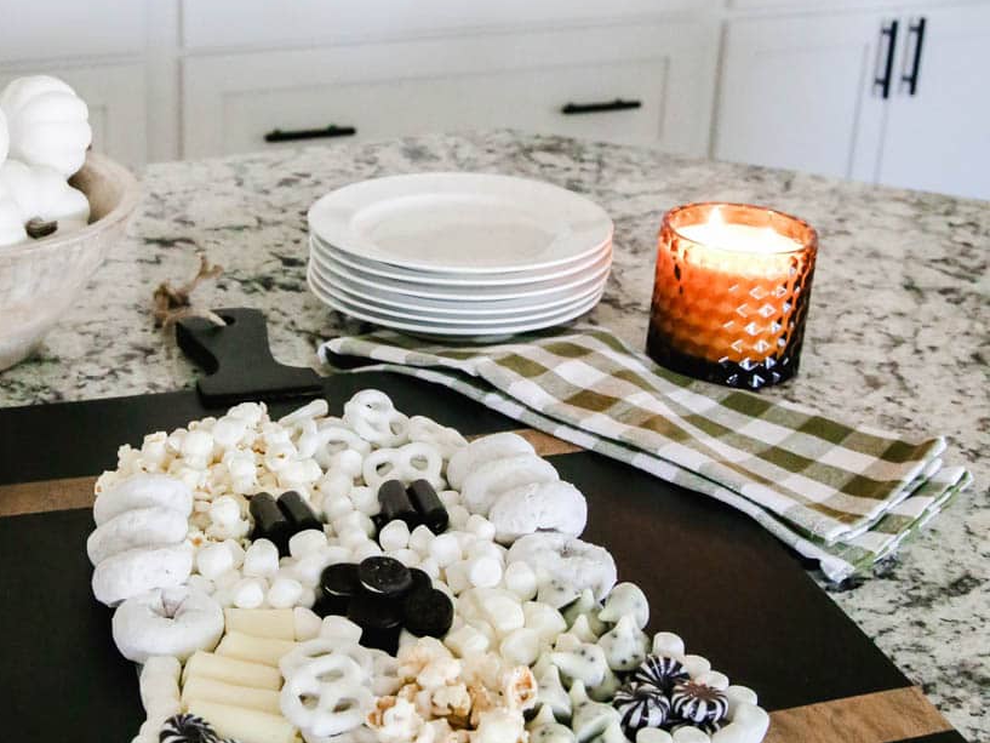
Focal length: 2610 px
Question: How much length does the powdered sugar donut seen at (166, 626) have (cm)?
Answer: 6 centimeters.

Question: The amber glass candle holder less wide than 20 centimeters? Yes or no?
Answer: Yes.

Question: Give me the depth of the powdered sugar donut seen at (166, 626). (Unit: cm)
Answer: 137 centimeters.

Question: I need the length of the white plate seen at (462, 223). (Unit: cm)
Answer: 22 centimeters.

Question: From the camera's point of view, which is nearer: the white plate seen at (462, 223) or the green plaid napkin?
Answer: The green plaid napkin.

